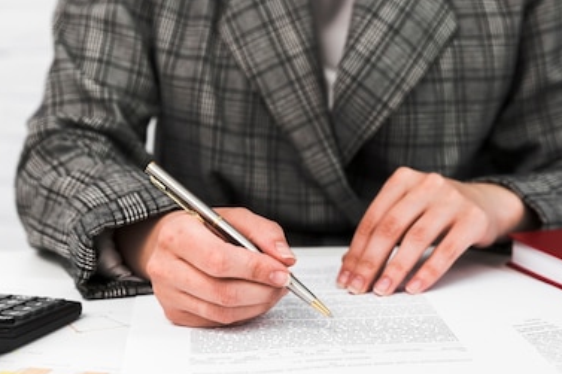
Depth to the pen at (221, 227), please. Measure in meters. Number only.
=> 0.815
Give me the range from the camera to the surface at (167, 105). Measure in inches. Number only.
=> 45.1
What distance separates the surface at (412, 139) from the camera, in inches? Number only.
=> 44.9
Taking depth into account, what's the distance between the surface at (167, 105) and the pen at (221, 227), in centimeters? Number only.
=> 35.0
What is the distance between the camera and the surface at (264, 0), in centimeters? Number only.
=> 109.8
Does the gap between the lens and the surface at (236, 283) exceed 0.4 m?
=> yes
